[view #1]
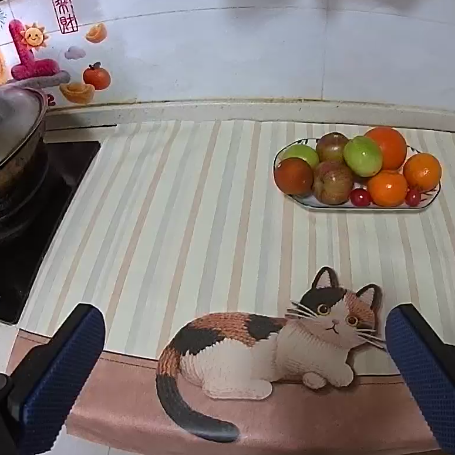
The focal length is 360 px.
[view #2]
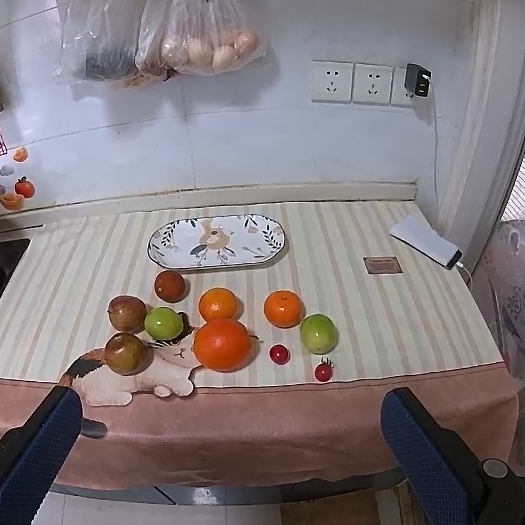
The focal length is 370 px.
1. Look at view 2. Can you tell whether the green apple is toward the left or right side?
left
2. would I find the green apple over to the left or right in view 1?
right
